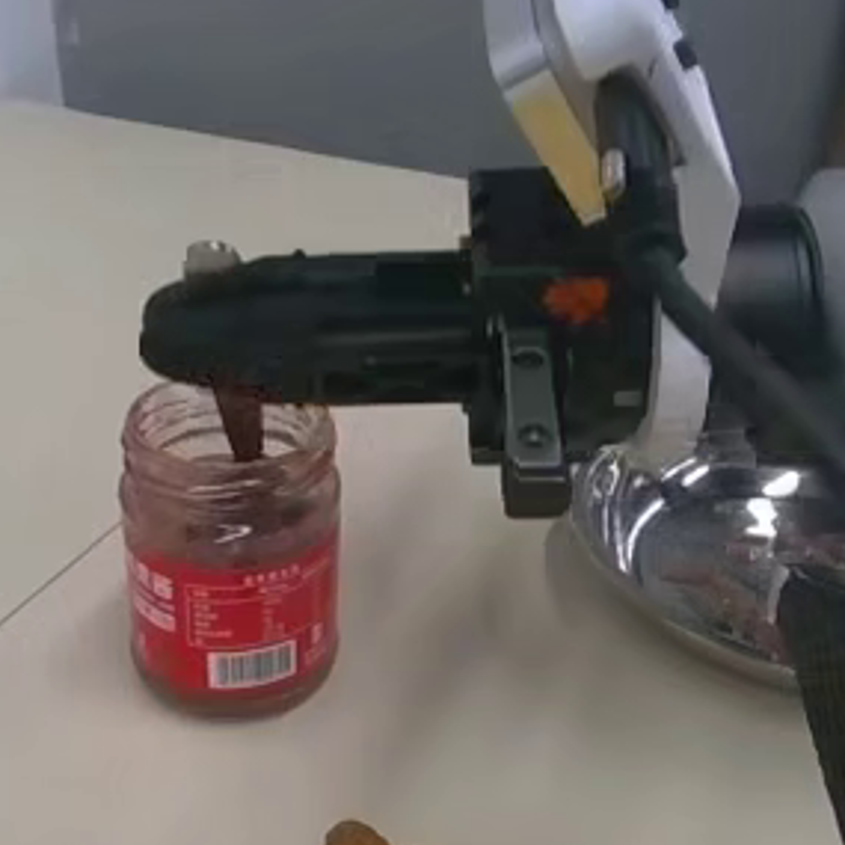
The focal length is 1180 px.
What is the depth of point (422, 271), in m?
0.25
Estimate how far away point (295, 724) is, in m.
0.32
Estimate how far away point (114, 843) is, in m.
0.29
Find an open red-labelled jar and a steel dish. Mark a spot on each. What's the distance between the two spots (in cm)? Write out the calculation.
Open red-labelled jar: pixel (235, 564), depth ≈ 29.4 cm
Steel dish: pixel (727, 588), depth ≈ 34.1 cm
Offset across the image ≈ 14.2 cm
Depth offset = 34.1 - 29.4 = 4.7 cm
Total distance = √(offset across the image² + depth offset²) = √(14.2² + 4.7²) = 15.0 cm
